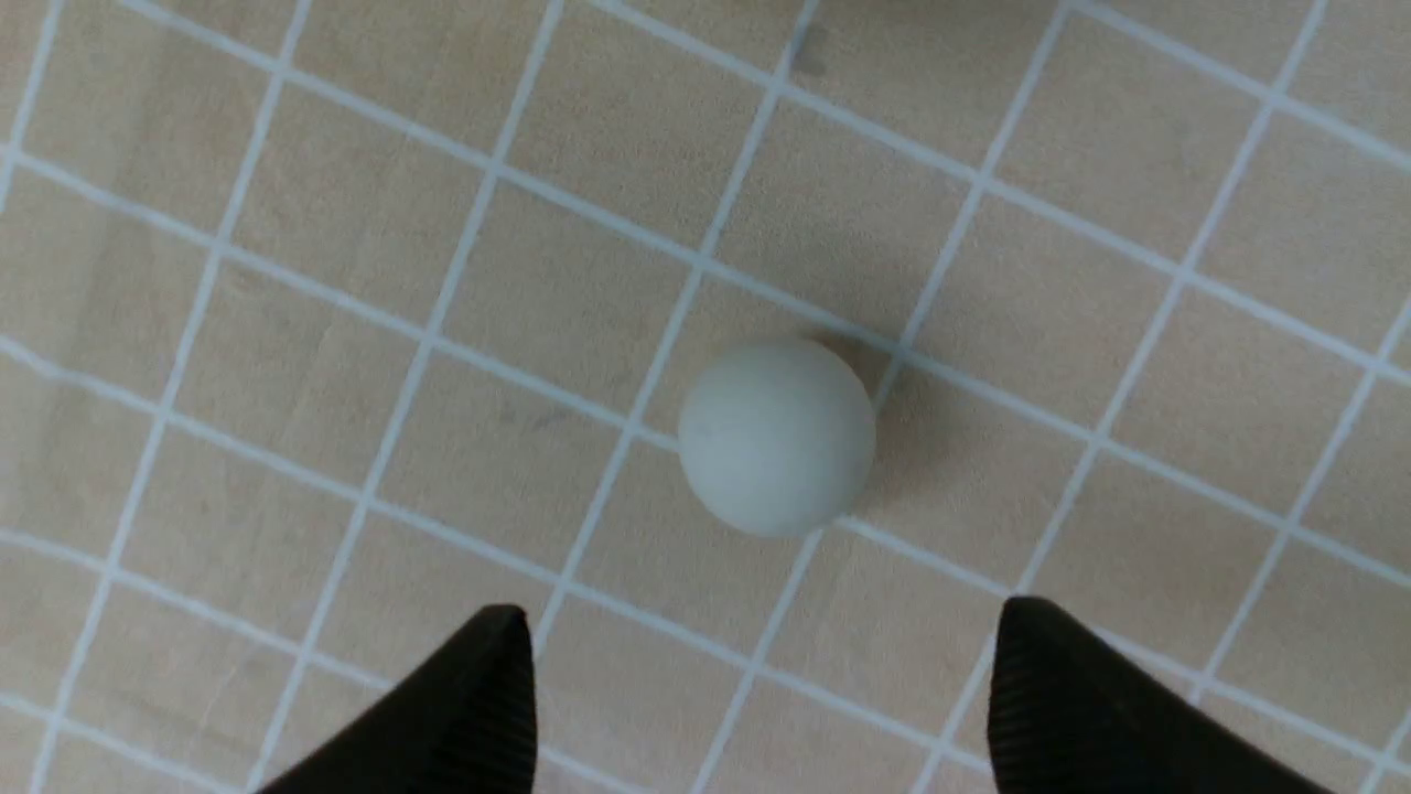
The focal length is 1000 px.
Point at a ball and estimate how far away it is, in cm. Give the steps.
Position in the image: (776, 431)
Endpoints: (678, 437), (874, 437)
Apparent span = 874 - 678 = 196 px
Physical span ≈ 3.8 cm
Depth = focal length × physical span / apparent span = 1000 × 3.8 / 196 = 19.4 cm
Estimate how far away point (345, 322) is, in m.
0.219
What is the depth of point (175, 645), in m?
0.232
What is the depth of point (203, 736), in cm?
23.6
